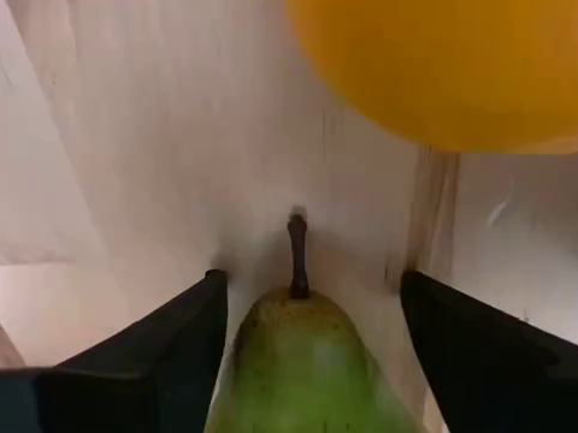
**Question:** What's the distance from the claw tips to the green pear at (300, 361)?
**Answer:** around 2.4 cm

